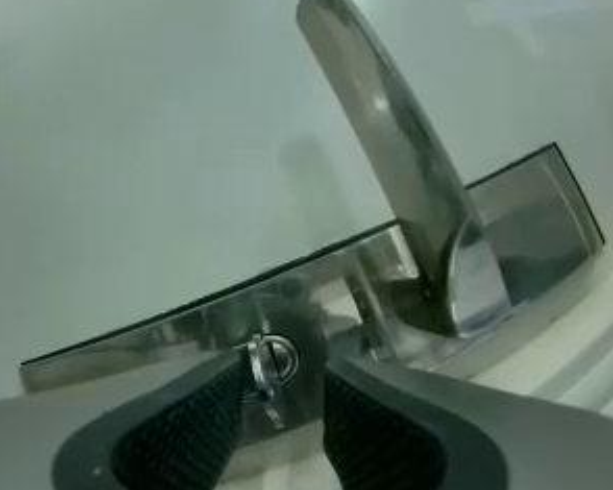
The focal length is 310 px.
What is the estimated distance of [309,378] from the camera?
13.4 cm

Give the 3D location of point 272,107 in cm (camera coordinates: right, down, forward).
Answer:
(-1.9, -7.5, 16.0)

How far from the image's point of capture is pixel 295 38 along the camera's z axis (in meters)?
0.168

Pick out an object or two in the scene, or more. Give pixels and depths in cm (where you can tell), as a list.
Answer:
- key (270, 357)
- lock plate (130, 336): 13.8 cm
- lever handle (388, 142): 9.3 cm

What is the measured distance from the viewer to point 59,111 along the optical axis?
15.4 cm

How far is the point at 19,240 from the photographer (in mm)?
142

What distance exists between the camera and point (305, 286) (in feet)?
0.469

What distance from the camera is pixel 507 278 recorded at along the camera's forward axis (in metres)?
0.148

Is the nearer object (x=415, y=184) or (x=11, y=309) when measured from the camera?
(x=415, y=184)

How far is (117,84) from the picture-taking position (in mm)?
159

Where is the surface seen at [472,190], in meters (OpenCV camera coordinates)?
(0.089, -0.027, 0.156)

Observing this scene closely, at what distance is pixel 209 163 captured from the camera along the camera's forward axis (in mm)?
154

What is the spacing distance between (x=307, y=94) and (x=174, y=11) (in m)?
0.118

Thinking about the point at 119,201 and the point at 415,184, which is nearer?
the point at 415,184

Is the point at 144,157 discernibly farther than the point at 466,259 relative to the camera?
Yes

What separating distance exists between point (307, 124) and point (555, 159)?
6.07 inches

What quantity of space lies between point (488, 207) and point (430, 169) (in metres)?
0.089

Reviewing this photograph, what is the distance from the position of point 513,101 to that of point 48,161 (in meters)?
0.292
